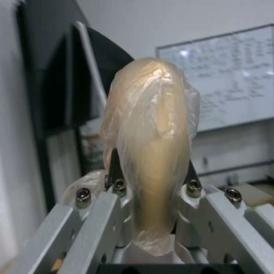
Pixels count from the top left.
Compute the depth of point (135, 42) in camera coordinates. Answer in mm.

2454

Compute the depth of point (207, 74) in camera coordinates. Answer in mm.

2380

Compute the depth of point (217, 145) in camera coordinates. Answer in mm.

2708

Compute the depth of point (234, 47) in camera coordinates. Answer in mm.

2359

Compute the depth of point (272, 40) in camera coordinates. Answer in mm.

2365

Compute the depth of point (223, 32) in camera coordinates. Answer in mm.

2432

